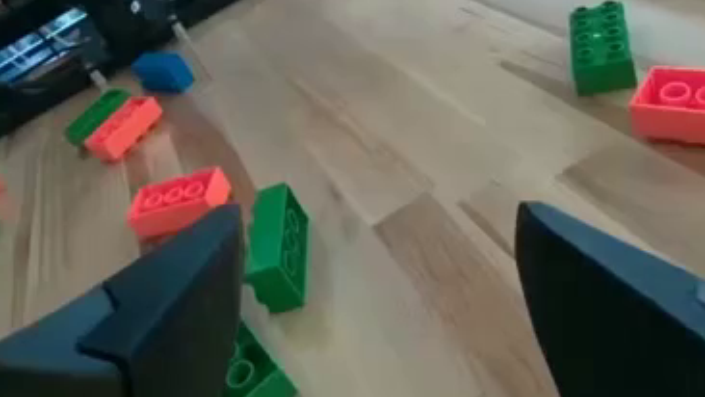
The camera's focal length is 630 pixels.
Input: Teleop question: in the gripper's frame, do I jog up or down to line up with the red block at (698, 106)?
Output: Down.
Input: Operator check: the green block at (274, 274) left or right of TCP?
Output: Left.
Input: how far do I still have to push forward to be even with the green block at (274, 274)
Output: ~16.8 centimetres.
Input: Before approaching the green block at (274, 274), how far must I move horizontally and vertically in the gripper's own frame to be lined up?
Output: 3.7 centimetres to the left, then 12.4 centimetres down.
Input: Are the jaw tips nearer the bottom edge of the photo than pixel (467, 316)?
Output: No.
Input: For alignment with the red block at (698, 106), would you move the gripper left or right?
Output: Right.
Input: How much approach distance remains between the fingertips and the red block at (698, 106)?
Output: ~17.6 centimetres.
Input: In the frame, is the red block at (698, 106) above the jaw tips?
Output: Yes.
